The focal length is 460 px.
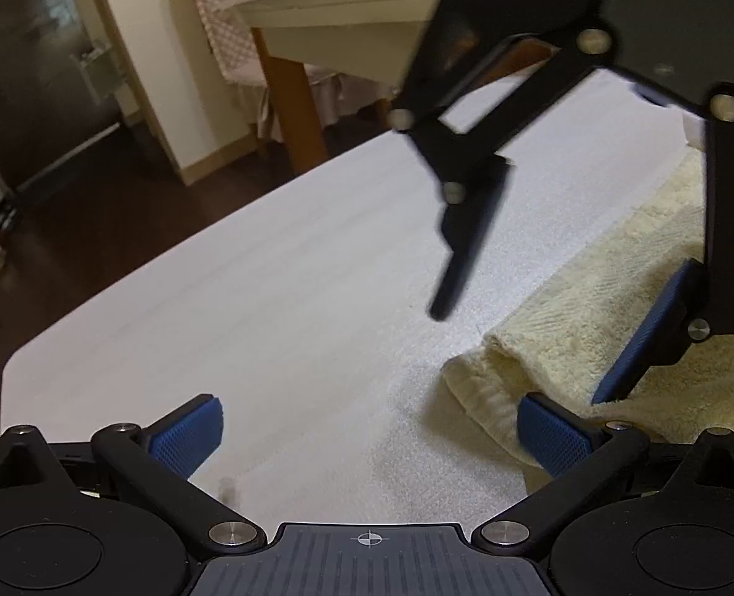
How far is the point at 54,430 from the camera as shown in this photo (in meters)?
0.196

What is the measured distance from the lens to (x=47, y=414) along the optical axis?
205 millimetres

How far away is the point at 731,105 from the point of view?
0.075 metres

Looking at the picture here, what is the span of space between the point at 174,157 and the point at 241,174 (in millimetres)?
299

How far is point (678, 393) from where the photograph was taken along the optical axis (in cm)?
13.8

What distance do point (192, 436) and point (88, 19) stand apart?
296.6cm

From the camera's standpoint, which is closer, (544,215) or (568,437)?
(568,437)

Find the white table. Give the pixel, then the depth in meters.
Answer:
(274, 281), 0.238 meters

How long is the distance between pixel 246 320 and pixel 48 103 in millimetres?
3132

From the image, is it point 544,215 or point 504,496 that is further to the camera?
point 544,215

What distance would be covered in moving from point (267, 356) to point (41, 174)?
10.749ft

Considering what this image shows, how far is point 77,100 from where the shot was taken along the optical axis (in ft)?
7.797

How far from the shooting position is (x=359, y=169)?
30.1 cm

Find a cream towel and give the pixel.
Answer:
[677,374]

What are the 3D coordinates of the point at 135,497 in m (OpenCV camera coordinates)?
(-0.043, 0.037, 0.072)

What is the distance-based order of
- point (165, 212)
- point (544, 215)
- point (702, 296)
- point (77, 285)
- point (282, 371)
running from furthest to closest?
point (165, 212) → point (77, 285) → point (544, 215) → point (282, 371) → point (702, 296)

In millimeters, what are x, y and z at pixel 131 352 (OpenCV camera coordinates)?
(-125, 30, 224)

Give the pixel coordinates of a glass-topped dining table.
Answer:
(367, 2)

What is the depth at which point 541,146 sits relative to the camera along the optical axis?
0.276 metres

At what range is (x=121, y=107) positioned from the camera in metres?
2.444
